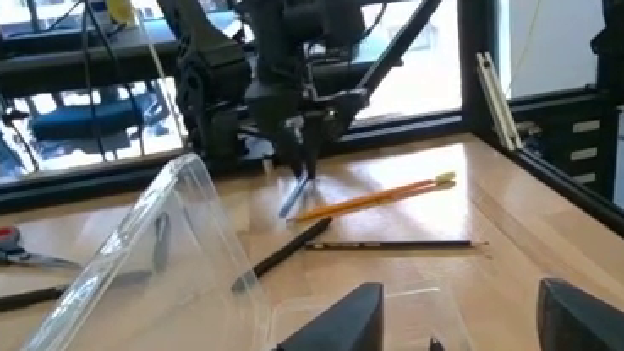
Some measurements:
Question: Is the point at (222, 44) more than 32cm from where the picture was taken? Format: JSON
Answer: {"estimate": true}

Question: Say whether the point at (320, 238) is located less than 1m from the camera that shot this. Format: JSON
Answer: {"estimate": true}

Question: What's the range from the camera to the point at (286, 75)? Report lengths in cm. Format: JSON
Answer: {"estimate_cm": 64.0}

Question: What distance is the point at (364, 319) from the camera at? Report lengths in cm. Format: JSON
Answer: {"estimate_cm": 8.7}

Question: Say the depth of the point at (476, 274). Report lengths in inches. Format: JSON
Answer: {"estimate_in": 17.5}

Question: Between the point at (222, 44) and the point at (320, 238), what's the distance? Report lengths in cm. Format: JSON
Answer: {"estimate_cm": 32.2}

